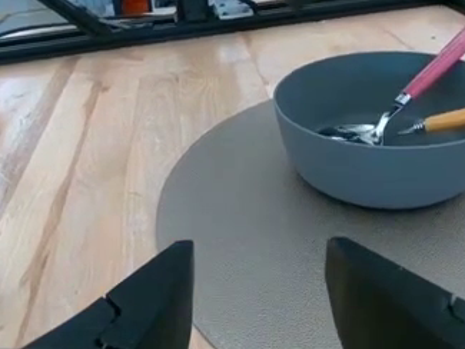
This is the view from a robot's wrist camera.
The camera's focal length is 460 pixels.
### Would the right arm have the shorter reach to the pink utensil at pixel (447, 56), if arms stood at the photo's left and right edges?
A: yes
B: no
A

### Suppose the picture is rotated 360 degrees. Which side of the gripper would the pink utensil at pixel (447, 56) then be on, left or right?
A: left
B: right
B

